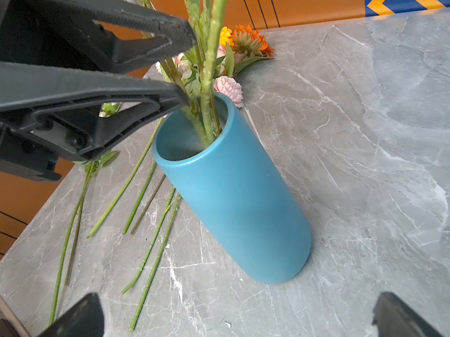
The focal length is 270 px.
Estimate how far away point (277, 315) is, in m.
0.31
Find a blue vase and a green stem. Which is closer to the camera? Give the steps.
Blue vase: pixel (228, 180), depth ≈ 20.0 cm
Green stem: pixel (132, 326), depth ≈ 36.9 cm
Compare the depths: 20.0 < 36.9
Closer to the camera: blue vase
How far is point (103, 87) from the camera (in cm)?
11.8
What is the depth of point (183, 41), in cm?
14.4
